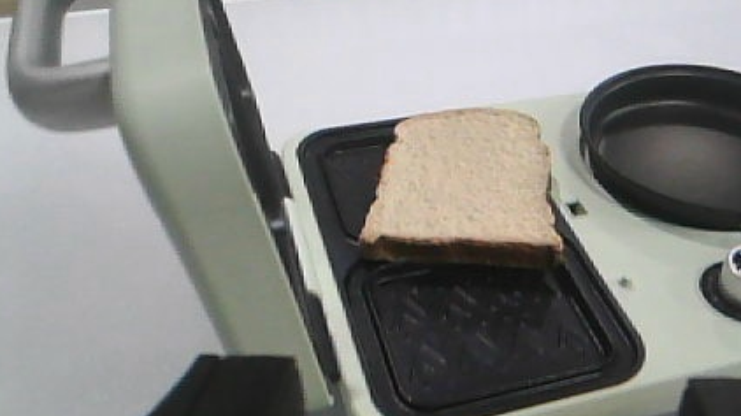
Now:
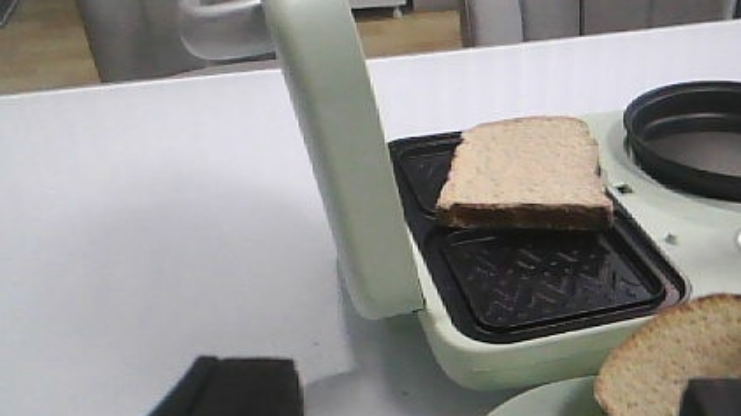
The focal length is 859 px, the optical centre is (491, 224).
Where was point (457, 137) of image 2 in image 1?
[390, 130]
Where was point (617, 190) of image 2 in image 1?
[568, 210]
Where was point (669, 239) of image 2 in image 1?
[624, 283]
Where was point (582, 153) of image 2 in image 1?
[531, 166]
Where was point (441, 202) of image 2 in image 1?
[366, 233]
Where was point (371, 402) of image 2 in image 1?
out of view
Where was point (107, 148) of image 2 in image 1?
out of view
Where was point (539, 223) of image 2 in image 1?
[478, 259]
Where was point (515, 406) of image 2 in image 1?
out of view
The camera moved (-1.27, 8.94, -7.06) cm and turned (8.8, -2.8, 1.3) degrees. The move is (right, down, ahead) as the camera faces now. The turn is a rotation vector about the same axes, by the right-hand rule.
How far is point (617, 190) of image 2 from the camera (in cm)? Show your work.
Same point in image 1: (568, 210)
Lens distortion: small
With the camera's turn undone = (568, 210) rotated by (-8.8, 2.8, -1.3) degrees = (613, 341)
Shift in y = 341 − 190 = 151 px
Pixels from centre = 341 − 224 = 117 px
Depth = (focal length × move down − pixels from centre × move ahead) / shift = (859 × 8.94 − 117 × (-7.06)) / 151 = (7679.46 − (-826.02)) / 151 = 8505.48 / 151 = 56.3 cm
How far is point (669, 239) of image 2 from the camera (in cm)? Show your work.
Same point in image 1: (624, 283)
Lens distortion: small
With the camera's turn undone = (624, 283) rotated by (-8.8, 2.8, -1.3) degrees = (674, 416)
Shift in y = 416 − 239 = 177 px
Pixels from centre = 416 − 224 = 192 px
Depth = (focal length × move down − pixels from centre × move ahead) / shift = (859 × 8.94 − 192 × (-7.06)) / 177 = (7679.46 − (-1355.52)) / 177 = 9034.98 / 177 = 51.0 cm
